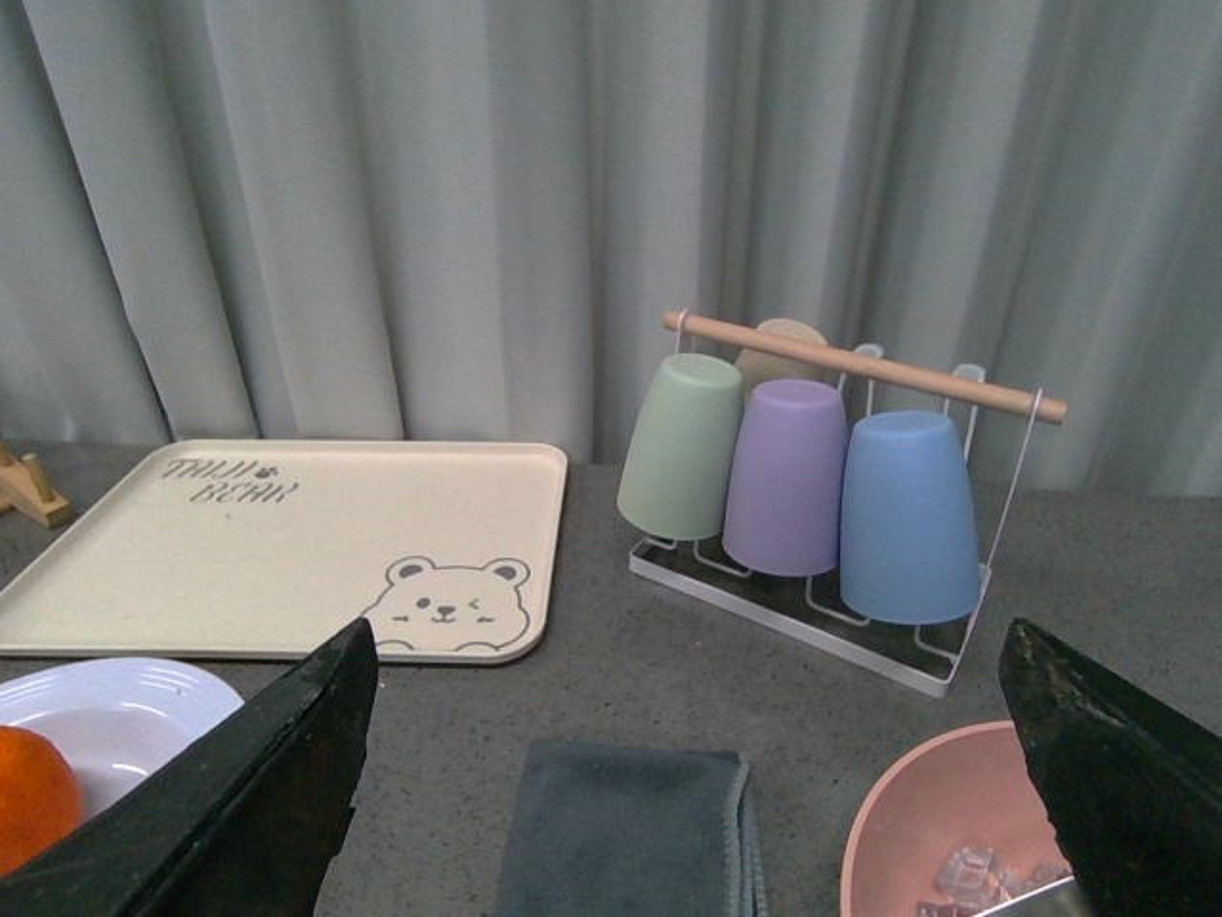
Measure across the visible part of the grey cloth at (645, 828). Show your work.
Physical span ≈ 12.1 cm
Opposite edges: (510, 828), (757, 828)
Span in pixels = 757 - 510 = 247 px
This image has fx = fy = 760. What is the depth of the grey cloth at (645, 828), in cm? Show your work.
Distance from the camera = focal length · physical span / span in pixels = 760 · 12.1 / 247 = 37.2 cm
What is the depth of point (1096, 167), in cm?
57.6
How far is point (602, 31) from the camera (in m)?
0.55
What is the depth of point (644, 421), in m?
0.49
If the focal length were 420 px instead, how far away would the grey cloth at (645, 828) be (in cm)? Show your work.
Distance from the camera = focal length · physical span / span in pixels = 420 · 12.1 / 247 = 20.6 cm
